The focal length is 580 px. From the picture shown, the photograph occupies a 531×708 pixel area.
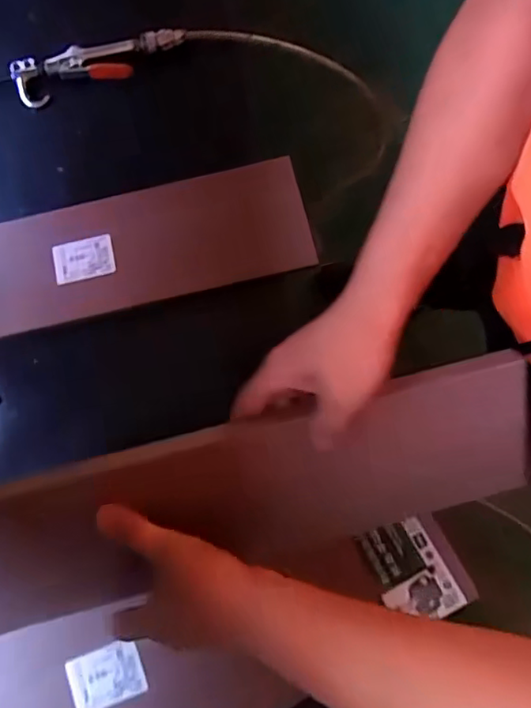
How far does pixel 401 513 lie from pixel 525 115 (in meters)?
0.308

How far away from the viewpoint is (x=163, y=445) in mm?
417

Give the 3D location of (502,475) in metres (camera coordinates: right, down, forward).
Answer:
(0.180, 0.090, 0.492)

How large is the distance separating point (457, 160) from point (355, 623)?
27.4cm

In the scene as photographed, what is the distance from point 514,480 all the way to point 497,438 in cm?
4.2

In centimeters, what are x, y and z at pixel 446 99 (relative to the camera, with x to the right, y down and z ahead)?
(11.2, -15.9, 35.6)

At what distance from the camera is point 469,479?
491mm

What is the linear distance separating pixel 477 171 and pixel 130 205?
343 millimetres

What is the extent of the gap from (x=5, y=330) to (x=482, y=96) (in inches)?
17.98

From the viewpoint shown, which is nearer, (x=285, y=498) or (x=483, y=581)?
(x=285, y=498)

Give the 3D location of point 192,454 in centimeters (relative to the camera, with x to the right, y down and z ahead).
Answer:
(-5.3, 6.8, 41.6)

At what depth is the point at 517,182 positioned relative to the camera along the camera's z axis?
1.163 feet

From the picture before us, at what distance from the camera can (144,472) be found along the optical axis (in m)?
0.412

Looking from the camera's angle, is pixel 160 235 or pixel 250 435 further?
pixel 160 235

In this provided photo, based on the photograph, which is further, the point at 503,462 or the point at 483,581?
the point at 483,581

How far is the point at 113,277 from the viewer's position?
1.844 feet

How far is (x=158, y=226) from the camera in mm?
576

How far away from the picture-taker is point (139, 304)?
56.1cm

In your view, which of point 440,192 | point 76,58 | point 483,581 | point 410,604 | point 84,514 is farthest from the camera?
point 483,581

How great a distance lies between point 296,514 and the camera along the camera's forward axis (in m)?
0.472

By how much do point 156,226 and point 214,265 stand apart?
0.074 metres

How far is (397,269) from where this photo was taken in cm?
38.3

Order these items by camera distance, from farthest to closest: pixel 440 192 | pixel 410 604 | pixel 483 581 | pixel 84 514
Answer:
pixel 483 581 → pixel 410 604 → pixel 84 514 → pixel 440 192
